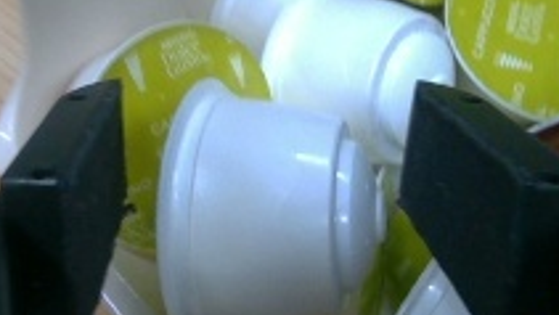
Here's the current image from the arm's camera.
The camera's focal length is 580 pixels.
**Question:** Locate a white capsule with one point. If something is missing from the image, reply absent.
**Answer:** (263, 213)

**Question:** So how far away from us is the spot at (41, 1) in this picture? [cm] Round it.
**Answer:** 11 cm

